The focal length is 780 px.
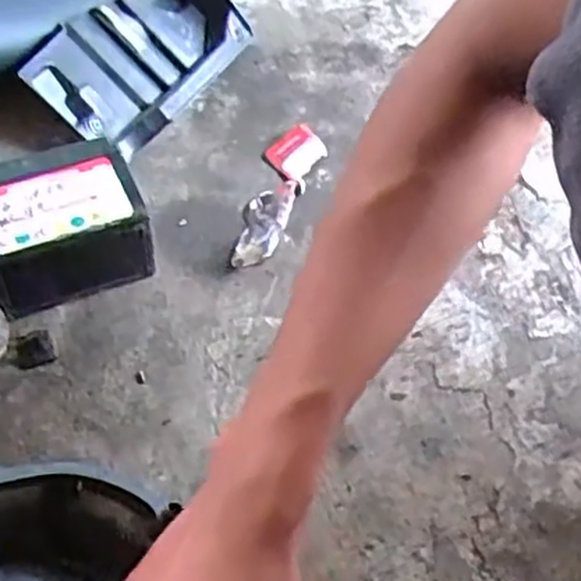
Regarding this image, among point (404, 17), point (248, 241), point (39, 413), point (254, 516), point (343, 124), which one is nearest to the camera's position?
point (254, 516)

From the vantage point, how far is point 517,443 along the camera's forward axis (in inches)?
19.66

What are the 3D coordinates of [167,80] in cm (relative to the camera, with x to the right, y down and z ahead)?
(-10.8, -18.5, 68.0)

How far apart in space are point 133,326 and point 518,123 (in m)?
0.296

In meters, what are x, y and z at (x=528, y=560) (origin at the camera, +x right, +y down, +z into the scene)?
(0.138, 0.157, 0.455)

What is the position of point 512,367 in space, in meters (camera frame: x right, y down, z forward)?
(0.151, 0.052, 0.532)

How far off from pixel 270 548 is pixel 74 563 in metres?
0.132

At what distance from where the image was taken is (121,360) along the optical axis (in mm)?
516

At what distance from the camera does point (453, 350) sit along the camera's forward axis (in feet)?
1.765

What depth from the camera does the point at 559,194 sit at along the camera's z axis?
614 millimetres

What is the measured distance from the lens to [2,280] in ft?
1.633

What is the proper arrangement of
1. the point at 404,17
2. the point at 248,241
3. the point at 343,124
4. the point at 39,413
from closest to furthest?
1. the point at 39,413
2. the point at 248,241
3. the point at 343,124
4. the point at 404,17

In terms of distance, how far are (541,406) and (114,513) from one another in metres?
0.283

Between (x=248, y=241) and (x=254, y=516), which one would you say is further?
(x=248, y=241)

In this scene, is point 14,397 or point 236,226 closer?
point 14,397

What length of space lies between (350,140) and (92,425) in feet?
1.071

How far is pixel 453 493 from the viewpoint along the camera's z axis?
479mm

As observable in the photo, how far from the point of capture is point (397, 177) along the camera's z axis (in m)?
0.335

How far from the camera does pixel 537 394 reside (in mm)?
520

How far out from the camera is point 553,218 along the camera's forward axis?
2.007 ft

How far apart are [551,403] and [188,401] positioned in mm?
239

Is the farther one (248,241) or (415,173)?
(248,241)

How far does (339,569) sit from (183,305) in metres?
0.208
